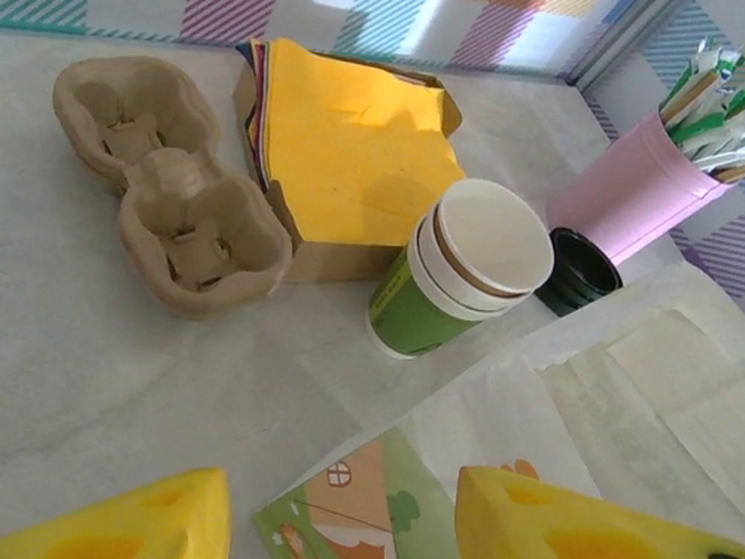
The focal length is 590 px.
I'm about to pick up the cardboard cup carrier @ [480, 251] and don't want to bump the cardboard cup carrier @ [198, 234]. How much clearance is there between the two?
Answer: 2.8 inches
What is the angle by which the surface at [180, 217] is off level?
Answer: 76°
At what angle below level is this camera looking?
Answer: 49°
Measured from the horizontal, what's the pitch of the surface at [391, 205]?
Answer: 5°
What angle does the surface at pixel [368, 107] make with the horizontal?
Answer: 40°
